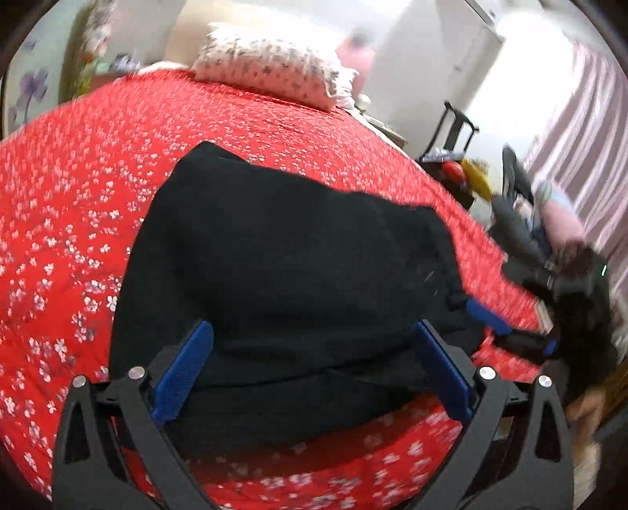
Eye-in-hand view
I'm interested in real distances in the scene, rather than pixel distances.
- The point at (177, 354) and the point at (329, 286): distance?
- Approximately 99 millimeters.
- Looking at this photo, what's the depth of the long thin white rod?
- I can't answer that: there isn't a long thin white rod in the photo.
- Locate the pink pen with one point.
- I can't answer that: there isn't a pink pen in the photo.
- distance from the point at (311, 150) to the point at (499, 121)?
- Somewhere around 2313 millimeters.
